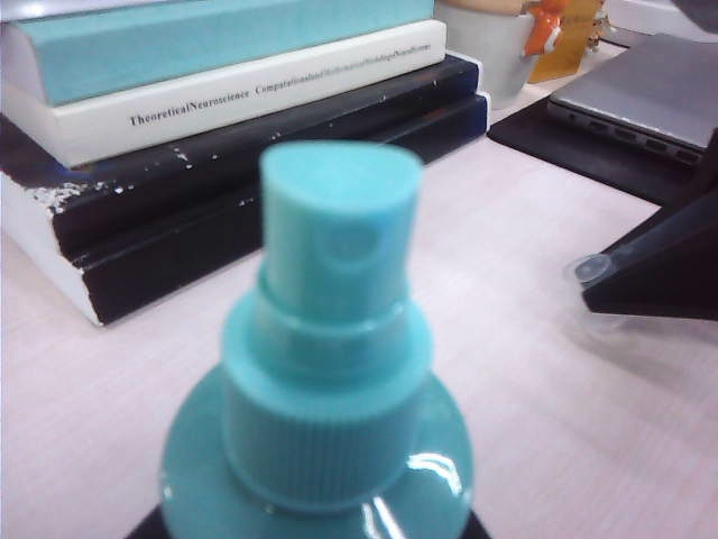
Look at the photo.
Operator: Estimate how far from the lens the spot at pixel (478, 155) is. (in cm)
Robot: It's roughly 34.4 centimeters from the lens.
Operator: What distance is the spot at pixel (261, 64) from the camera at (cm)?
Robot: Roughly 24.3 centimeters.
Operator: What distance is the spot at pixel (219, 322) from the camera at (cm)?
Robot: That's 20.4 centimeters.
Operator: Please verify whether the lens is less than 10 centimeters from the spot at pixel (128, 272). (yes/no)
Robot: No
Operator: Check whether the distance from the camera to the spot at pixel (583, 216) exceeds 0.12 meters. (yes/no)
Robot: Yes
